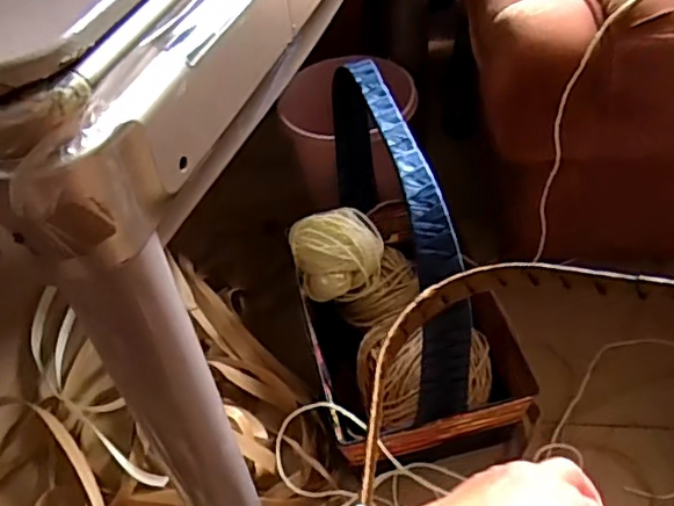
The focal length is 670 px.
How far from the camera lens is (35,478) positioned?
3.319ft

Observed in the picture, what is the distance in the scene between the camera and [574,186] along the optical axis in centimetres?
116.5

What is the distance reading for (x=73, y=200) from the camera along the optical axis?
0.348m

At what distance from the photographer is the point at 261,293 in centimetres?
129.4

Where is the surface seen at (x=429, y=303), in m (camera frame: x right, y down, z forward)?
(0.080, 0.044, 0.581)

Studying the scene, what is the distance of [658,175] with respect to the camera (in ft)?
3.281

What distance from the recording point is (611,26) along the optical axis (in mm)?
795

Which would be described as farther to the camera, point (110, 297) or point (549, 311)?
point (549, 311)

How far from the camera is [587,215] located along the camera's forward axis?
46.87 inches

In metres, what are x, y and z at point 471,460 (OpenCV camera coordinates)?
(0.199, 0.306, 0.991)

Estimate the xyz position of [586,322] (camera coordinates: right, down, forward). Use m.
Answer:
(0.414, 0.115, 1.114)

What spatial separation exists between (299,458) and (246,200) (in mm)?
534

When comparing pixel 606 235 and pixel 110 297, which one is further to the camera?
pixel 606 235

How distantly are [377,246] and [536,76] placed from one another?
35.7 centimetres

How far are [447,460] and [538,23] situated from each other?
0.623 meters

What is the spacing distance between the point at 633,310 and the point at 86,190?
3.240ft

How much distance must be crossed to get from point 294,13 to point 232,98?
119 mm

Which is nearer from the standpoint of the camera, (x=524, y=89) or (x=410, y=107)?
(x=524, y=89)

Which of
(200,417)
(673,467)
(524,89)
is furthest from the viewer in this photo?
(673,467)

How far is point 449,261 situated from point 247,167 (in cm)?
67.8

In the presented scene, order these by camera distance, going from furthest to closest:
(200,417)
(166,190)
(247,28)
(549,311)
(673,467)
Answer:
(549,311) → (673,467) → (200,417) → (247,28) → (166,190)

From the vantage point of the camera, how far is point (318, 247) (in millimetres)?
1037

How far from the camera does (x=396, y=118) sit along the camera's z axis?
77.4cm
